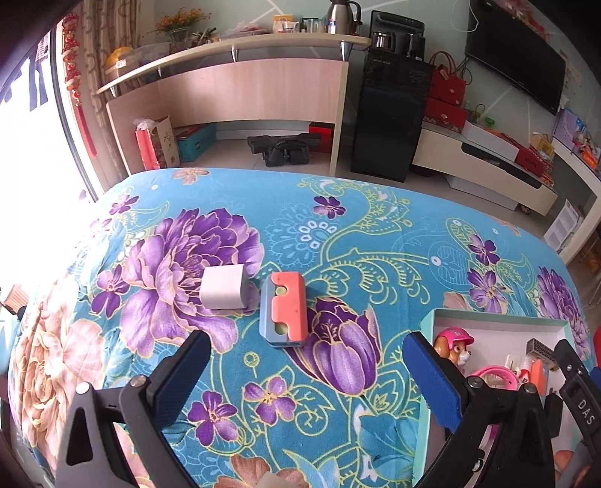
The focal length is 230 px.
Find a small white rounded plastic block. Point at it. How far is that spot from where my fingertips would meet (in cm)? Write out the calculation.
Where the fingertips would meet: pixel (304, 324), depth ~ 13.1 cm
Small white rounded plastic block: pixel (224, 285), depth ~ 20.7 cm
Ahead = object depth - fingertip depth = 20.7 - 13.1 = 7.6 cm
Right of the fingertips ~ -7.6 cm
Down from the fingertips ~ -1.5 cm
Total distance = sqrt(ahead**2 + right**2 + down**2) = sqrt(7.6**2 + (-7.6)**2 + (-1.5)**2) = 10.9 cm
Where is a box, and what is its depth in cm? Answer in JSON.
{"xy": [195, 139], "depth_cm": 123.3}
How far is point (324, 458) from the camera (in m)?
0.134
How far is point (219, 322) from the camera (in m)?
0.208
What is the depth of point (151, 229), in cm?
28.1
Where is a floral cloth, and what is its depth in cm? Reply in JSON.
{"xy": [326, 412], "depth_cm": 16.0}
